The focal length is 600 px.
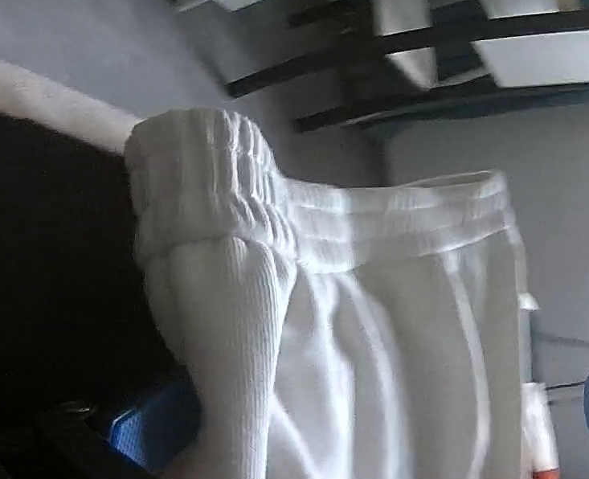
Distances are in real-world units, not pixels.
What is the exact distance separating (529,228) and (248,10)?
3.649ft

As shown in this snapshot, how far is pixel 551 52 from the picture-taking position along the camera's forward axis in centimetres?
120.5

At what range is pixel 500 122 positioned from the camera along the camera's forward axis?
193.4 cm

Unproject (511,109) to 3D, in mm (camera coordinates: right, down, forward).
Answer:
(727, -443, 1905)

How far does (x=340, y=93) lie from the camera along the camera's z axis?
1945 mm

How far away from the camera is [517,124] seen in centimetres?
190.6

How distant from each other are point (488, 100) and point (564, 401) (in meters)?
1.009

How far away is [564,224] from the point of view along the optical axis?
1798mm

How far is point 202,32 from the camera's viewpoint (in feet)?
4.538

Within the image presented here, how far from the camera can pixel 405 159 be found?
2.100 m

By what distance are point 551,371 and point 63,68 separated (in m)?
1.537

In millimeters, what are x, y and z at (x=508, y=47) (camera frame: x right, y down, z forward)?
(460, -425, 1210)

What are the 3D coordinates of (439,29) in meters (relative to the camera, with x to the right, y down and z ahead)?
(0.304, -0.458, 1.219)

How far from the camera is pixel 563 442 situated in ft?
5.457

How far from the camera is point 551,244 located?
1804 millimetres
